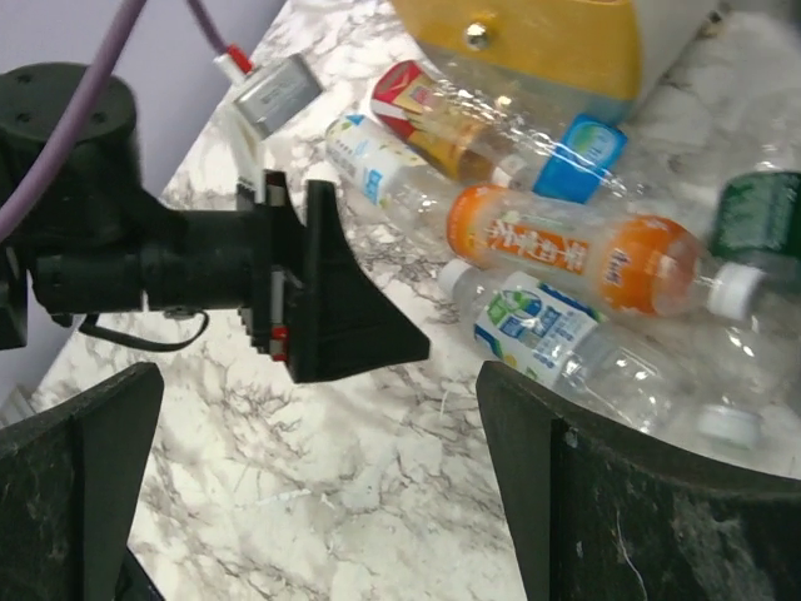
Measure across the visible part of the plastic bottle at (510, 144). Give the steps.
Real span ≈ 27.5 cm
Opposite edges: (372, 102), (668, 193)
Apparent span = sqrt((668 - 372)^2 + (193 - 102)^2) = 310 px
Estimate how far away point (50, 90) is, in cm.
22.1
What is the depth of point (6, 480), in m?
0.080
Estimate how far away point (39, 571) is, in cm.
8.9
